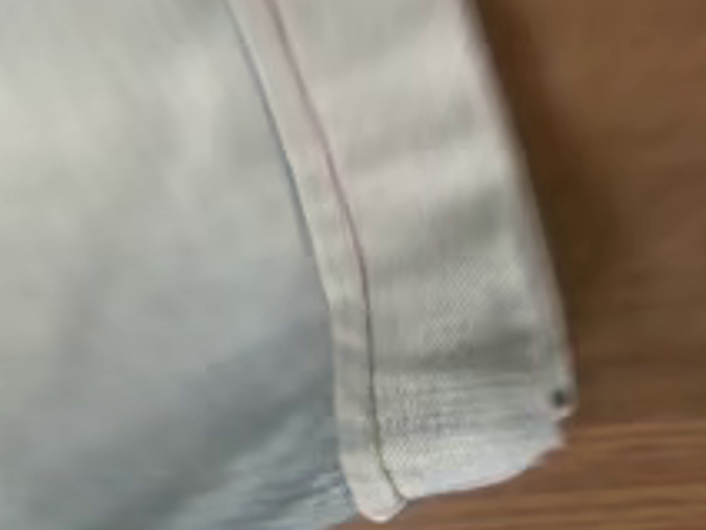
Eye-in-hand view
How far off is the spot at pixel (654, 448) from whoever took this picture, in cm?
18.4 cm

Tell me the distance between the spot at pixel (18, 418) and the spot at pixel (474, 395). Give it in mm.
81 mm

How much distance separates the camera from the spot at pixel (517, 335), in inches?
7.1 in

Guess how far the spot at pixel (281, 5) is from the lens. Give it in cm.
16.6 cm

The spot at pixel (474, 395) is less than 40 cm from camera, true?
yes

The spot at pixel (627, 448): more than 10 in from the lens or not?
no

